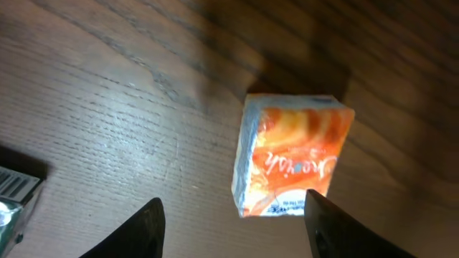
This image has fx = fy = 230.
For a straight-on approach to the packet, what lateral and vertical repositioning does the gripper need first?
Right 32 millimeters, up 27 millimeters.
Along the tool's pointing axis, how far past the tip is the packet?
27 millimeters.
